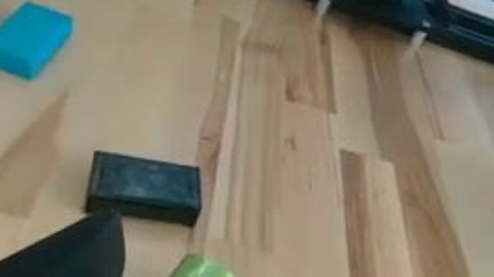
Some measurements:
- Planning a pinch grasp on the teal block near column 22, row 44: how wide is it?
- I'd say 4.2 cm.
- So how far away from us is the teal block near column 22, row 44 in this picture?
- The camera is 38.2 cm from the teal block near column 22, row 44.
